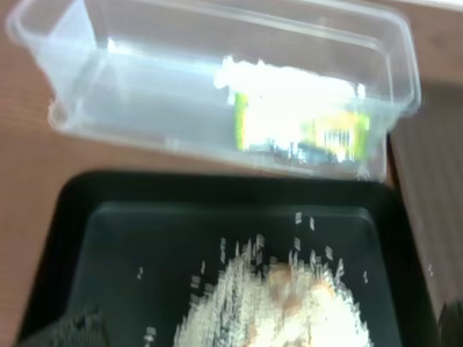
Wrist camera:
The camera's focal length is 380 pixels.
Input: How far are you from the black tray at 136,221? Measure from the fingertips. Reply in plain English.
Output: From the fingertips, the distance to the black tray at 136,221 comes to 245 mm.
